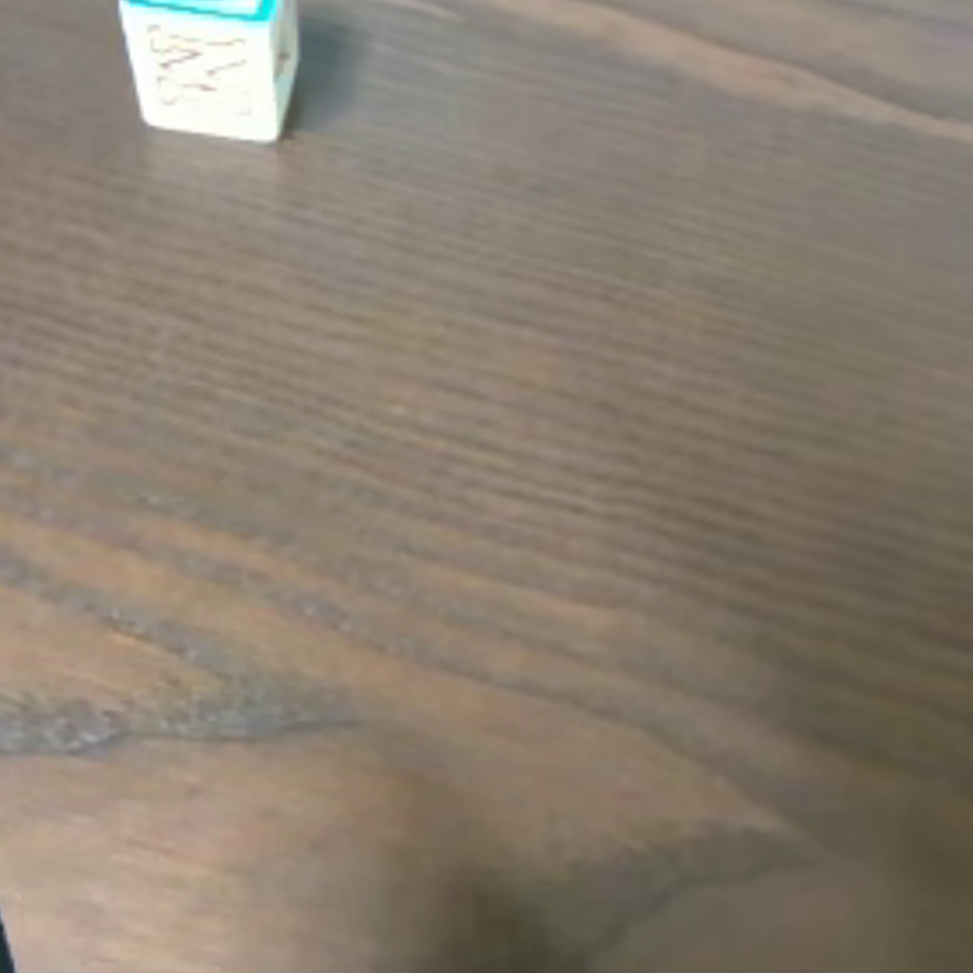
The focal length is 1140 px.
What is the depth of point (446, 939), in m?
0.176
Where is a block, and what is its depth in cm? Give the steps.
Pixel: (211, 5)
Opposite edges: (127, 40), (295, 40)
Size in the image = 295 - 127 = 168 px
Actual size ≈ 3.3 cm
Distance = focal length · actual size / size in the image = 1140 · 3.3 / 168 = 22.4 cm
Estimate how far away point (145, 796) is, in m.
0.180
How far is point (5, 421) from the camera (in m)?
0.208
